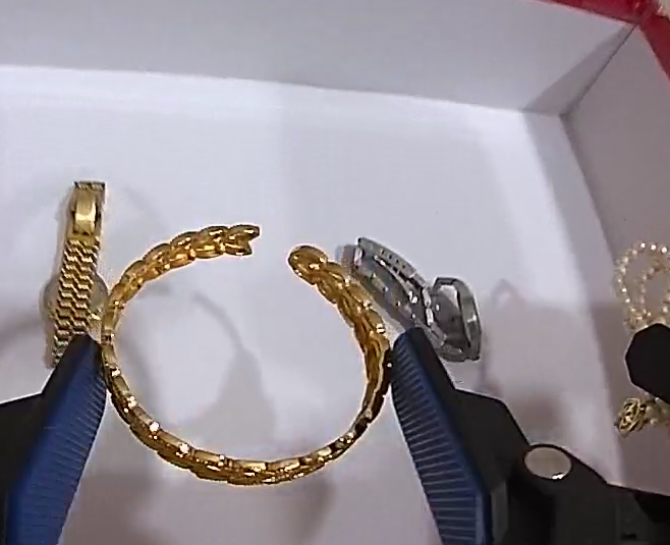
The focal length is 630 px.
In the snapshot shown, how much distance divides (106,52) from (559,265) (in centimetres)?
22.2

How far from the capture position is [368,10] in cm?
24.1

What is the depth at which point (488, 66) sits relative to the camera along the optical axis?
11.00 inches

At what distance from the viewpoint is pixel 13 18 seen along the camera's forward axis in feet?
0.70

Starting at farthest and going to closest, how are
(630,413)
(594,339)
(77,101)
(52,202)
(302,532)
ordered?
(594,339) > (77,101) > (52,202) > (302,532) > (630,413)

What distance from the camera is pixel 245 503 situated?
0.19m

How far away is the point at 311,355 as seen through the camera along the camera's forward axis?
22.2 cm

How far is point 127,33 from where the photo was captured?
23.3 centimetres

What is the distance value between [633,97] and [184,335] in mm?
229

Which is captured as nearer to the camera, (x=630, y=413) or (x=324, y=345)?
(x=630, y=413)

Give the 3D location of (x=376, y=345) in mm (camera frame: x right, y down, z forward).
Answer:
(9, 16, 140)

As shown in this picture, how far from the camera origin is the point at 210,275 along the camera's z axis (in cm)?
22.3

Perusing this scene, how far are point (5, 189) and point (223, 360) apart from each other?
105 millimetres

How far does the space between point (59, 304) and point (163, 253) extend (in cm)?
7.8

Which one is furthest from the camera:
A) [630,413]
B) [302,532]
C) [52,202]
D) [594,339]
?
[594,339]

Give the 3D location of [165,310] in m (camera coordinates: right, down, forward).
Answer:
(-0.058, 0.014, 0.212)

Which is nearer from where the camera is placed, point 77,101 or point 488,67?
point 77,101

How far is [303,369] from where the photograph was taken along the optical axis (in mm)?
219

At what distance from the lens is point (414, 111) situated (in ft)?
0.95

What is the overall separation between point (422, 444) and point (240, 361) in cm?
11.5

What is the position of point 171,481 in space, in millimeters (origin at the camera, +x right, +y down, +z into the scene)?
(-50, 68, 187)

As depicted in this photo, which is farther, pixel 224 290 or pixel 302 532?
pixel 224 290

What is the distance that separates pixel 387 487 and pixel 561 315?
111mm
